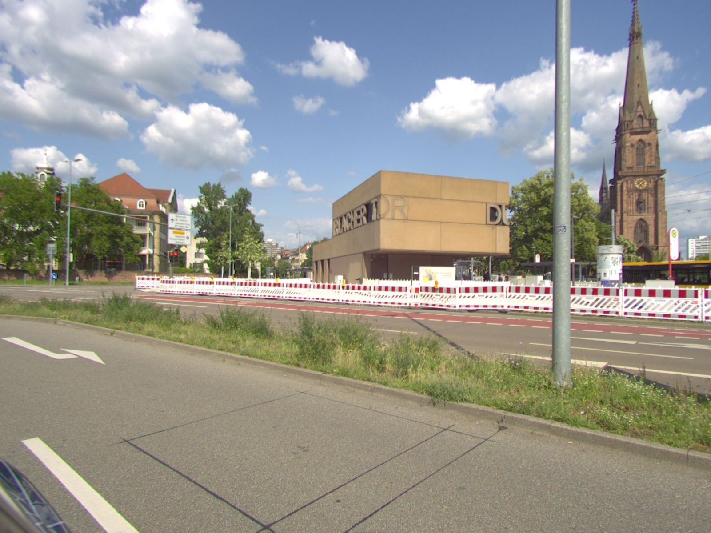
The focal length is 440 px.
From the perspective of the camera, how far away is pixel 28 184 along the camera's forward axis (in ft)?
258

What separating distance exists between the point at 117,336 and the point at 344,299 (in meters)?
17.5

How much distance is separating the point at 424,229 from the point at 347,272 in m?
8.25

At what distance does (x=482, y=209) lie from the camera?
2848 centimetres

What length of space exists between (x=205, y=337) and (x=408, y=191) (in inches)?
756

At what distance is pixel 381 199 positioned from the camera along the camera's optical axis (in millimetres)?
26566

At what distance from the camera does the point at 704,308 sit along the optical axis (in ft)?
57.7

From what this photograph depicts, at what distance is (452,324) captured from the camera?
13.9m

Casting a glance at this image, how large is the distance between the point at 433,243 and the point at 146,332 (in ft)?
66.2

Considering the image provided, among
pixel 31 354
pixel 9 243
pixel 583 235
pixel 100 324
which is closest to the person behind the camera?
pixel 31 354

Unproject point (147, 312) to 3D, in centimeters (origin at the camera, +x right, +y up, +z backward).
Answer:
(-616, -133, -1342)

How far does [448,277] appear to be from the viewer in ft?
93.5

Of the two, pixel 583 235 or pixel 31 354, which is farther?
pixel 583 235

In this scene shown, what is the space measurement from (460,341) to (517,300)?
18.5 meters

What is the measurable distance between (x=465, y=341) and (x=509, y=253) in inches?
801

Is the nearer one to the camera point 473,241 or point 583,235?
point 473,241

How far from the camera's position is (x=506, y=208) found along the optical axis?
29.3 meters

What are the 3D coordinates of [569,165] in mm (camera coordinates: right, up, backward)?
(2497, 1145, -5067)

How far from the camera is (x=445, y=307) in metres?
19.5

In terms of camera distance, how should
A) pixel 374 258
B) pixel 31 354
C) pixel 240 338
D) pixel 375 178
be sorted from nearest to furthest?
pixel 31 354
pixel 240 338
pixel 375 178
pixel 374 258

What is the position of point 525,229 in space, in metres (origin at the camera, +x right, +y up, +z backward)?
(30.48, 6.37, -77.95)

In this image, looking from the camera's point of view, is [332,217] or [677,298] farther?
[332,217]

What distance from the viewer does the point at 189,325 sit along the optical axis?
1235 centimetres
